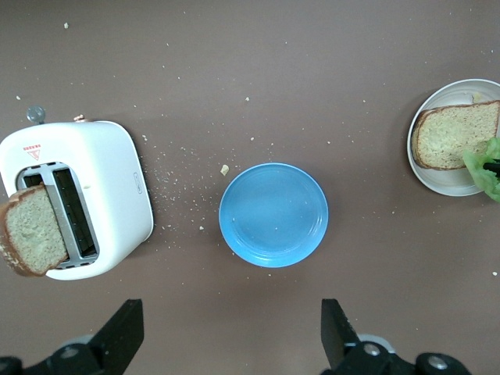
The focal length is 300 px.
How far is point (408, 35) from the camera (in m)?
0.50
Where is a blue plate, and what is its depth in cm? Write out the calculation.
Pixel: (273, 212)
Edge pixels: (219, 215), (327, 215)
Size in pixels = 327 - 219 = 108 px
Real size ≈ 19.6 cm
Distance from the camera = focal length × real size / size in pixels = 300 × 19.6 / 108 = 54.4 cm
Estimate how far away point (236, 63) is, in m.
0.52
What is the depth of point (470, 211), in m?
0.56
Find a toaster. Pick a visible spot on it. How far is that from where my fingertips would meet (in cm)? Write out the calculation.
Where the fingertips would meet: pixel (233, 305), depth ≈ 16.4 cm
Toaster: pixel (86, 162), depth ≈ 39.8 cm
Ahead = object depth - fingertip depth = 39.8 - 16.4 = 23.4 cm
Right of the fingertips ≈ -21.0 cm
Down from the fingertips ≈ -10.0 cm
Straight-line distance = √(ahead² + right² + down²) = √(23.4² + (-21.0)² + (-10.0)²) = 33.0 cm
